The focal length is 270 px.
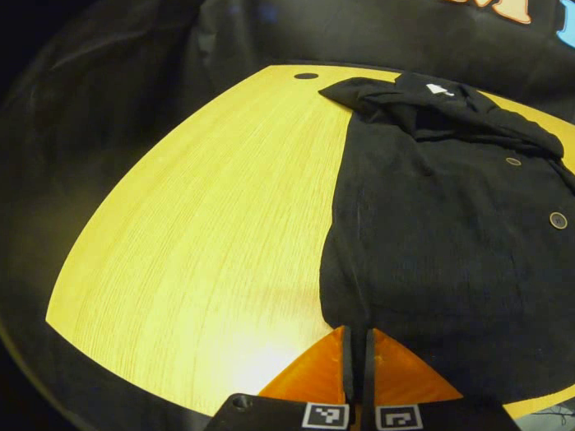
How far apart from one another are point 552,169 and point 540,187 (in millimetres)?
75

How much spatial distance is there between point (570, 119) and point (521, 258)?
96.4 cm

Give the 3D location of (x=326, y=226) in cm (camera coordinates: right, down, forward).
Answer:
(2.9, 0.9, 19.4)

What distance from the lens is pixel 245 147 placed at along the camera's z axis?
0.288 metres

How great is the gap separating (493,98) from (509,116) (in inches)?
12.38

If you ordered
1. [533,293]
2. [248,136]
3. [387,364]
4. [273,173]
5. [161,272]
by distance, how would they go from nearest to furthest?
[387,364], [533,293], [161,272], [273,173], [248,136]

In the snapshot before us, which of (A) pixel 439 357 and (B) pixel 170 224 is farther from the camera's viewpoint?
(B) pixel 170 224

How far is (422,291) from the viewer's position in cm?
13.8

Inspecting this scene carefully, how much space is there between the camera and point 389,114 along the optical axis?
26.5 centimetres

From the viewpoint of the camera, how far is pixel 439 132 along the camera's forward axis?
0.253 metres

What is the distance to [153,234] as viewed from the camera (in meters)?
0.208

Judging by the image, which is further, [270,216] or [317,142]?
[317,142]

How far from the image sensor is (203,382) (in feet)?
0.402

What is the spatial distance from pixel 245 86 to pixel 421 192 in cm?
44.2

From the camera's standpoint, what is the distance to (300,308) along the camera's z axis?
151 millimetres

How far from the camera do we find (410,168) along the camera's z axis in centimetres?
22.0

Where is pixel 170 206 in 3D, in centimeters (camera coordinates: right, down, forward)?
(-11.3, -1.1, 23.1)

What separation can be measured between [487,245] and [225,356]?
7.89 inches

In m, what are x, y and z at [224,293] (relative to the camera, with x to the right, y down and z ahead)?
(-0.044, 0.057, 0.165)

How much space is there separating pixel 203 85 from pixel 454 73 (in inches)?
32.56

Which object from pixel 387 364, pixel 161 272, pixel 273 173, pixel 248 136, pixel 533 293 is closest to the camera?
pixel 387 364

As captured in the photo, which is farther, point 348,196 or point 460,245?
point 348,196

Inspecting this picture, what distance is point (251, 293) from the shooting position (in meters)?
0.163
